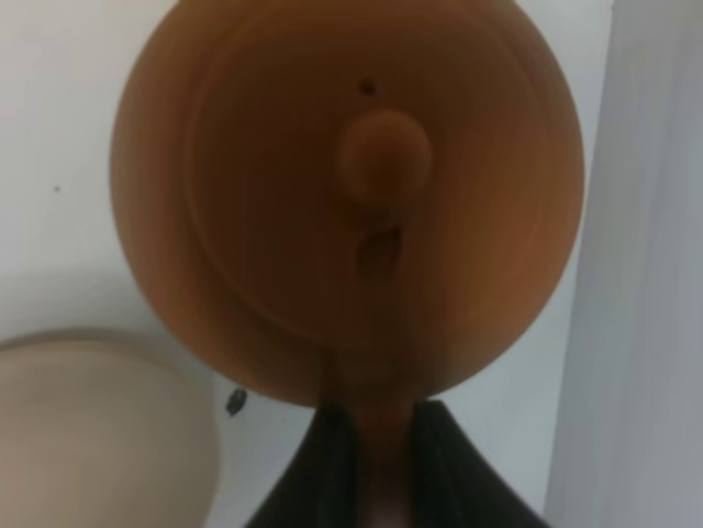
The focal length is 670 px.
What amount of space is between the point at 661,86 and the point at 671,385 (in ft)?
0.533

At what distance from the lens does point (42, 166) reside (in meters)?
0.168

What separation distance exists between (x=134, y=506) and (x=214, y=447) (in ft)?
0.094

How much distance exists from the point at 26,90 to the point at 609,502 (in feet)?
1.288

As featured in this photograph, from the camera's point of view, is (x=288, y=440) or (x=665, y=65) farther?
(x=665, y=65)

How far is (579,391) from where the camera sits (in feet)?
1.284

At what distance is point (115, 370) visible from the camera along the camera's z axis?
0.191 m

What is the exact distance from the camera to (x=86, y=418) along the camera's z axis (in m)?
0.189

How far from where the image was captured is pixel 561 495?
0.415 meters

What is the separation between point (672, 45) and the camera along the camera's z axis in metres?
0.321

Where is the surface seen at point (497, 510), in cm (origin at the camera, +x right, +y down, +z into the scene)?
(1.7, 3.0, 8.2)

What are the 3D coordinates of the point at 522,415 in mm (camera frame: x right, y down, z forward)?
(89, 79, 357)

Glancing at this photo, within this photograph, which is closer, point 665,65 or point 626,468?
point 665,65

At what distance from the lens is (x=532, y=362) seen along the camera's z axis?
0.346 m

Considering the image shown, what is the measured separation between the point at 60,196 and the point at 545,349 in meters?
0.256

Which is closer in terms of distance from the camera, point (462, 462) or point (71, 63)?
point (462, 462)

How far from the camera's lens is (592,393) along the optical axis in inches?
15.78
